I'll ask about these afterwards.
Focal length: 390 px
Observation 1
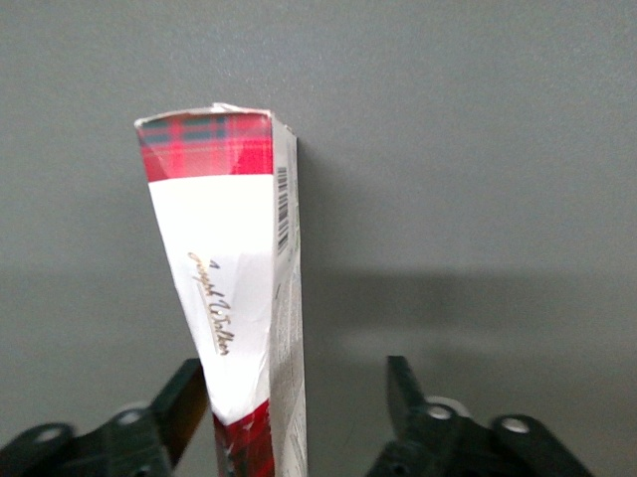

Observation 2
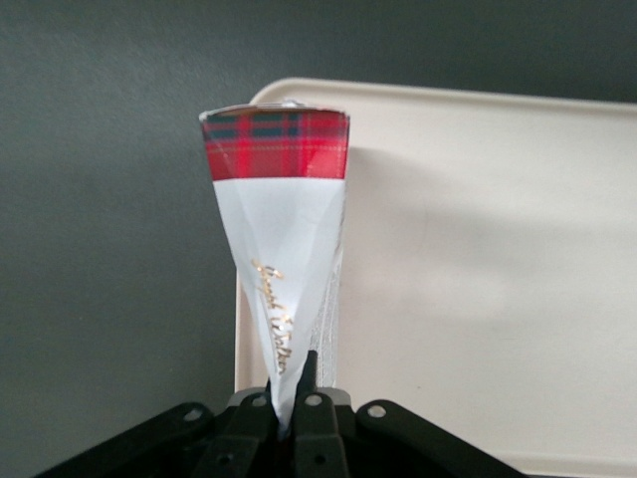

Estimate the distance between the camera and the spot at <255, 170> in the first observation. It's 105 millimetres away.
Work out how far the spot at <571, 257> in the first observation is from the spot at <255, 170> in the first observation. 195 millimetres or so.
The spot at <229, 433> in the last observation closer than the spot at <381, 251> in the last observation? yep
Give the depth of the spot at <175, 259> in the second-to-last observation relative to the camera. It's about 108 millimetres away.
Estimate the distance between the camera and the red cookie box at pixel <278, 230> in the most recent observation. Depth: 115 millimetres.
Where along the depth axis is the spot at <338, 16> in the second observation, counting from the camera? 233 millimetres from the camera.
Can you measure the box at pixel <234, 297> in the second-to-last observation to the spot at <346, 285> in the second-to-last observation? Somewhere around 120 millimetres.
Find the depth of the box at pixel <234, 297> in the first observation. Roughly 108 millimetres.
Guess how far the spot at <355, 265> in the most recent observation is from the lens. 265 millimetres, roughly.
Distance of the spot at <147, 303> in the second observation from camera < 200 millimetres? nope
